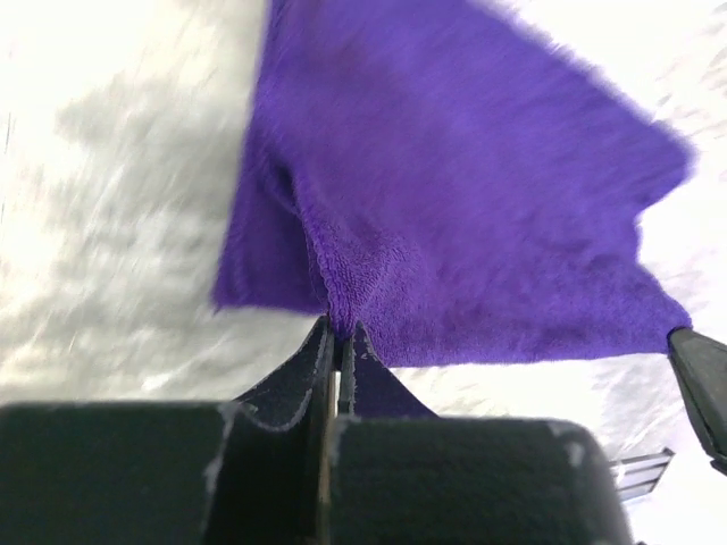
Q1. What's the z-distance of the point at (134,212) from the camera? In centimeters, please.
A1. 16.2 cm

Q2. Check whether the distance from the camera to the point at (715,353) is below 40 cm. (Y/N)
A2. Y

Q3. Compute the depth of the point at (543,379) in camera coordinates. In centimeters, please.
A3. 36.0 cm

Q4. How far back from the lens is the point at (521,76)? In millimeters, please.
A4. 217 mm

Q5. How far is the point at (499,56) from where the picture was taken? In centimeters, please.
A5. 20.6 cm

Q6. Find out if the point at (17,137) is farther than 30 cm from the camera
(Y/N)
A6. N

